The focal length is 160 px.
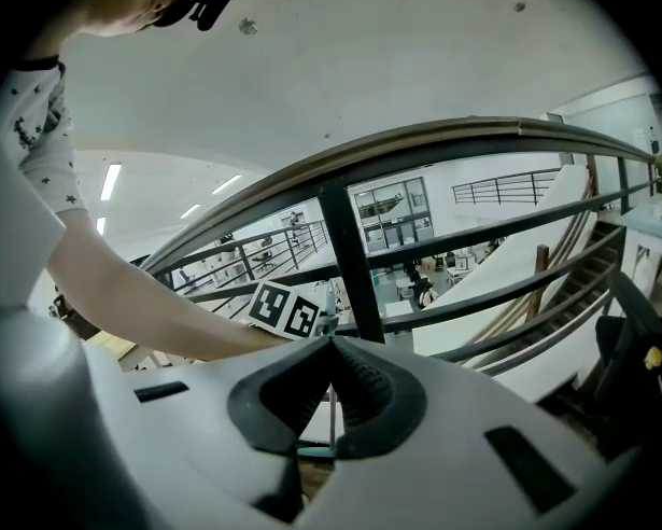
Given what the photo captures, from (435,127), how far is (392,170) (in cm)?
12.1

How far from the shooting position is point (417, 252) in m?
0.316

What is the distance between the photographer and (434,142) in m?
0.223

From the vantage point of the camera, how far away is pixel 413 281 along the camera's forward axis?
17.172 ft

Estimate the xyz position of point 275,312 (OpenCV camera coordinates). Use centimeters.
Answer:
(-7.6, 6.6, 21.2)

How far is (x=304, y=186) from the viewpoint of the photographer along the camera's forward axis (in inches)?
11.90

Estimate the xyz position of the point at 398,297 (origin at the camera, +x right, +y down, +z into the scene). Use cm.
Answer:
(253.2, 124.1, 579.9)

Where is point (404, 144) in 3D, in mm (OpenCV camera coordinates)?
(131, -212, 234)

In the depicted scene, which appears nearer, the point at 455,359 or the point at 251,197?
the point at 251,197

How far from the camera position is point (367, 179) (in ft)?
0.926

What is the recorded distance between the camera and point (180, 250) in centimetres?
44.5

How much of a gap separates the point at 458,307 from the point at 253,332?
44.8 cm

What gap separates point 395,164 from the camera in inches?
10.11

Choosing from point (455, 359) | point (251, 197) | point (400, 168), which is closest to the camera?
point (400, 168)

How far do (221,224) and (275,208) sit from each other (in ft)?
0.556

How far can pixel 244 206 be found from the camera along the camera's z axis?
33.4 centimetres

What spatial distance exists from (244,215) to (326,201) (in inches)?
7.85

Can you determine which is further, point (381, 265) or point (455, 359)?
point (455, 359)

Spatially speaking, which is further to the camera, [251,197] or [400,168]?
[251,197]

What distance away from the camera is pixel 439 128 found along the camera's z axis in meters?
0.209

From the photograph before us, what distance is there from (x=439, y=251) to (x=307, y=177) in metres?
0.307

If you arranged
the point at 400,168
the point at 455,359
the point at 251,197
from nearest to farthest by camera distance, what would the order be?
the point at 400,168
the point at 251,197
the point at 455,359

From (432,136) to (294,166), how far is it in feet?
0.880
